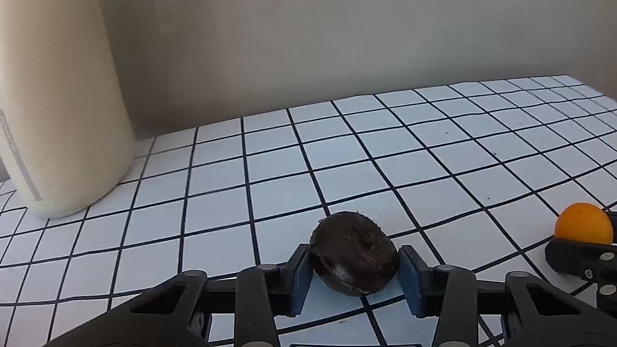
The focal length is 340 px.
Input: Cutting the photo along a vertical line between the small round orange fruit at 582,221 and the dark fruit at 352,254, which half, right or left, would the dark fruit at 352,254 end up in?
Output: left
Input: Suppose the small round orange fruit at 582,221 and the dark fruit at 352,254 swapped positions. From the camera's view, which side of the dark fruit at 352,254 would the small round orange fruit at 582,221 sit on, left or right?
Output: left
